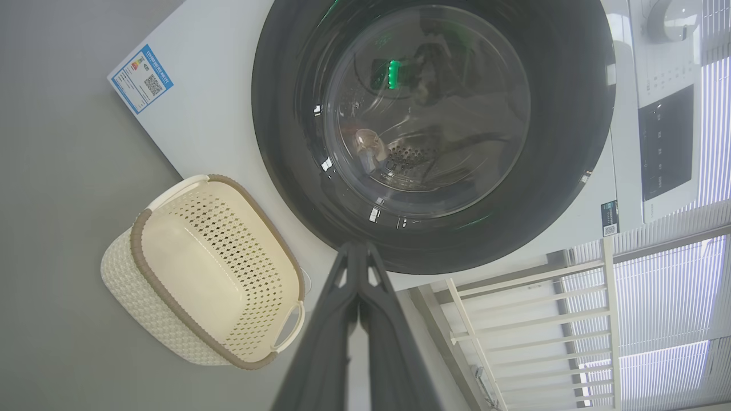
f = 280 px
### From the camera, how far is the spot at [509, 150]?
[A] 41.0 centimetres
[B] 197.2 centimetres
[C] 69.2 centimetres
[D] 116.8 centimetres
[A]

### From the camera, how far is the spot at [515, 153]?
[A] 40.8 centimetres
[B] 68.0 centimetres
[A]

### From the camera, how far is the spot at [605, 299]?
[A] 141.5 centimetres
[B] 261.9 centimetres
[A]

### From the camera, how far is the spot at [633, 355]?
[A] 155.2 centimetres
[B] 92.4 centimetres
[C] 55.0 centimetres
[A]

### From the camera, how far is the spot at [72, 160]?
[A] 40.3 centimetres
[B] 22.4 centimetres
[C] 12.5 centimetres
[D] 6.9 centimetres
[A]

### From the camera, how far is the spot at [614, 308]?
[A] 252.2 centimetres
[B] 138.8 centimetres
[B]

